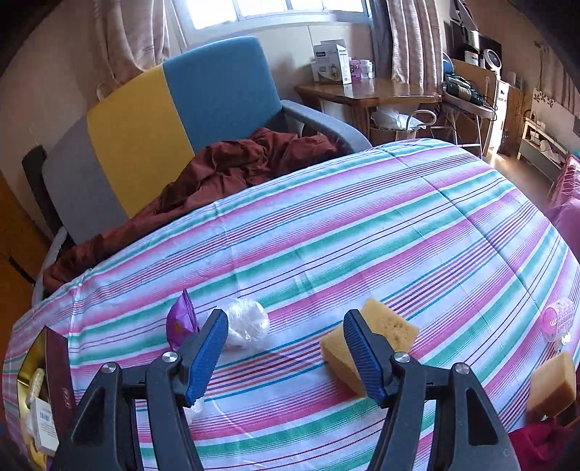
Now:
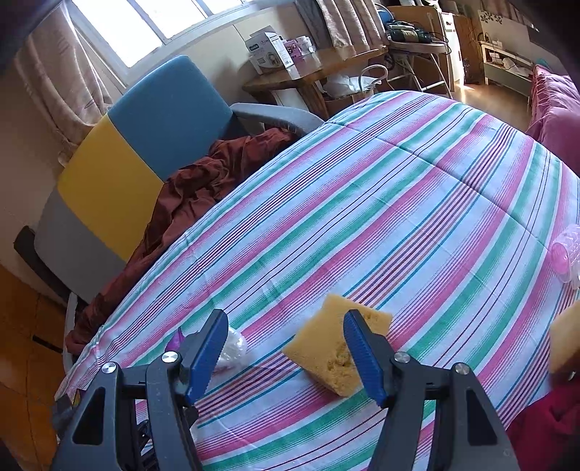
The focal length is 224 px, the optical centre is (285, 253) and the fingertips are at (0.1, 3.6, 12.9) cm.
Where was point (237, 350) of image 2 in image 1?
[259, 332]
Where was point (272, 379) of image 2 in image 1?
[288, 369]
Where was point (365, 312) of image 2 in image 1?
[395, 320]
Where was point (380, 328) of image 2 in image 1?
[409, 339]
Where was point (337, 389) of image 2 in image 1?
[357, 389]
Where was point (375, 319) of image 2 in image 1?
[405, 329]
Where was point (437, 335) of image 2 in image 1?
[447, 357]
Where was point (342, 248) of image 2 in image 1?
[378, 262]
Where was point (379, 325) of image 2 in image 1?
[410, 336]
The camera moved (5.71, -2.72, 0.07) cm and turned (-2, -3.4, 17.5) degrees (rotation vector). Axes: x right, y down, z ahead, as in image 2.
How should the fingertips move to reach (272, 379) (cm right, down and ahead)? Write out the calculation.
In image 1: (288, 369)
Lens distortion: too large to triangulate
Depth by eye ≈ 18.7 cm
Right of the camera ≈ -1.2 cm
Down from the camera ≈ 12.0 cm
Offset = (right, down, depth) − fingertips = (-1.2, 12.0, 18.7) − (0.1, 3.6, 12.9) = (-1.3, 8.4, 5.8) cm
Between the fingers? no
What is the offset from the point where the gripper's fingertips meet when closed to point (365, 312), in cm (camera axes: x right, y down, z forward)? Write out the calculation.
In image 1: (395, 320)
Lens distortion: too large to triangulate
Depth by eye ≈ 16.3 cm
Right of the camera ≈ 6.3 cm
Down from the camera ≈ 4.6 cm
Offset = (right, down, depth) − fingertips = (6.3, 4.6, 16.3) − (0.1, 3.6, 12.9) = (6.2, 1.0, 3.4) cm
Between the fingers? no
